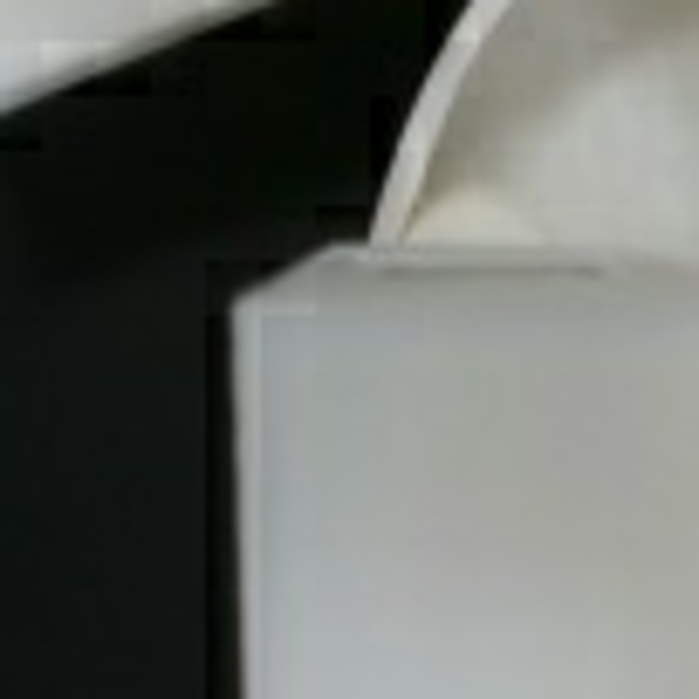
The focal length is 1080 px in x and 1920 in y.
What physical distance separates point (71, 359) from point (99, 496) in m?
0.01

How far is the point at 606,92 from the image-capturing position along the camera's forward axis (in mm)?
162

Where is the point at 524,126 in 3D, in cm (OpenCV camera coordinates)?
(2.6, -1.9, 16.2)

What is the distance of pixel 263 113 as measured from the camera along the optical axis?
0.17 meters

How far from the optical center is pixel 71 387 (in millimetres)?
180

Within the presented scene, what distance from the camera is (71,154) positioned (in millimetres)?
176

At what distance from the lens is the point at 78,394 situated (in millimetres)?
180

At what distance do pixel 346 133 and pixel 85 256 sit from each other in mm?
43

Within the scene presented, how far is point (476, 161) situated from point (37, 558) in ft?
0.27

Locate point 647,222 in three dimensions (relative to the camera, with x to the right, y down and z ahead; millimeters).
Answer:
(46, -11, 163)

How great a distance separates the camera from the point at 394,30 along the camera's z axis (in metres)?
0.17

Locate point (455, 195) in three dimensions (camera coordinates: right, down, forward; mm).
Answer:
(16, -13, 162)

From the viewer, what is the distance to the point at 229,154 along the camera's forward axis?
0.17m

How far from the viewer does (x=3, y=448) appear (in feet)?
0.60

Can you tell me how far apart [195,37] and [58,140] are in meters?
0.02

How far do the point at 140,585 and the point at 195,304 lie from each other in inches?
1.11

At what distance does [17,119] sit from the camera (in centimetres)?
17.6
